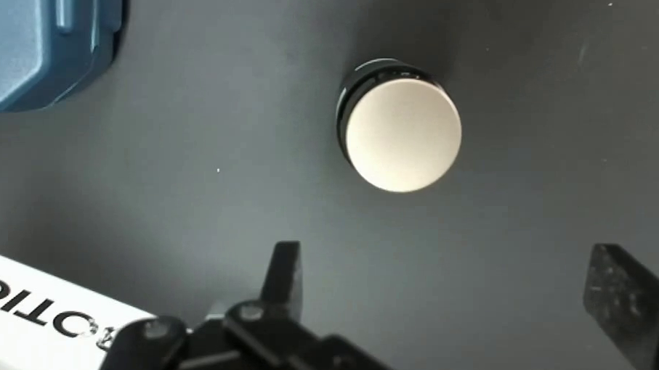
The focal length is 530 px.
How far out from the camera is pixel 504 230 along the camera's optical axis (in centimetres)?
38.6

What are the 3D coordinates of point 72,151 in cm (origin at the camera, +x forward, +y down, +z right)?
(37.6, -2.3, -17.7)

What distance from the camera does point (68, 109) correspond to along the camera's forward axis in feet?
1.207

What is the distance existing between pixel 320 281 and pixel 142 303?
0.137 metres

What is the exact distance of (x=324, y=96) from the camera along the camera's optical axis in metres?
0.361

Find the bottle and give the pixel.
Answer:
(404, 134)

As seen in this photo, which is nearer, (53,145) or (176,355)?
(176,355)

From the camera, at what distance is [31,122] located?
371 millimetres

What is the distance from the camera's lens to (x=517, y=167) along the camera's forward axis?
1.223 feet

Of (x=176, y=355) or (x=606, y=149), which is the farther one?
(x=606, y=149)

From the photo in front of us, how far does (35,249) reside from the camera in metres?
0.398

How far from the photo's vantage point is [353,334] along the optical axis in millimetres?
412

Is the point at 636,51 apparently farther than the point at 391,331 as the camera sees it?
No

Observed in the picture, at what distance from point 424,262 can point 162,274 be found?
19.6 centimetres

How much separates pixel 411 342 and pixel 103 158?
0.873 ft

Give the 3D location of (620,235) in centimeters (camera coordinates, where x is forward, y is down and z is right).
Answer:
(38.6, 3.7, 21.5)

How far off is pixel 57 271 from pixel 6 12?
0.681 ft

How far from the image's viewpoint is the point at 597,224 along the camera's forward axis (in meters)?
0.384
